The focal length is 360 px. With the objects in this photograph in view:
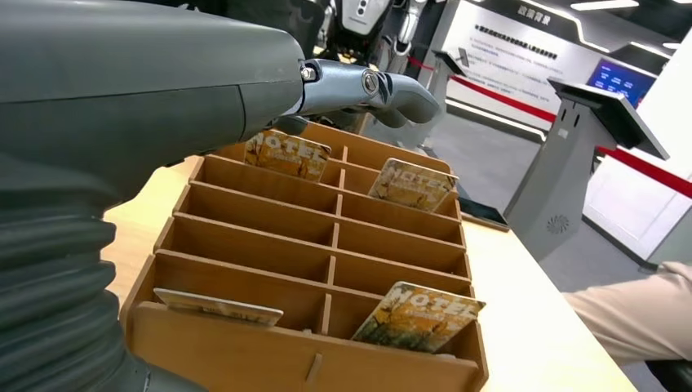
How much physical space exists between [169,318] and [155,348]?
24 millimetres

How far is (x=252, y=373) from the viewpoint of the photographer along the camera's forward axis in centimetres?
19.5

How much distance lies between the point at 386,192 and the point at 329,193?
0.140 ft

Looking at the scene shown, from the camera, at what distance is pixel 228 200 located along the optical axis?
0.745 feet

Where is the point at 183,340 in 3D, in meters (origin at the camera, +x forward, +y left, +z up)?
(0.182, 0.084, -0.073)

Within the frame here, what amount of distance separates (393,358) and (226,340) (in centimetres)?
9.1

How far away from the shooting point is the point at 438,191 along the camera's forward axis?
10.26 inches

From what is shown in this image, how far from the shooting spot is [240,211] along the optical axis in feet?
0.758

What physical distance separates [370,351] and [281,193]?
12.0 cm

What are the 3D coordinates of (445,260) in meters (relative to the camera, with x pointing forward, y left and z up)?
(0.258, -0.073, -0.045)

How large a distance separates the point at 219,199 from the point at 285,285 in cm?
7.1

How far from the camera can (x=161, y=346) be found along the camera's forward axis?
18.3cm

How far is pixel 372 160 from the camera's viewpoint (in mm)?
295

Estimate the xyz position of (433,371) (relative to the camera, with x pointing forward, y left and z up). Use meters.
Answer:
(0.204, -0.051, -0.100)

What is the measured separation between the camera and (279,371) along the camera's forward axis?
0.642 feet

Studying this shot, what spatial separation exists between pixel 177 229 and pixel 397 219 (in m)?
0.151

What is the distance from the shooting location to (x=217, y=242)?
0.213 m

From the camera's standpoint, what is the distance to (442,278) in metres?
0.236
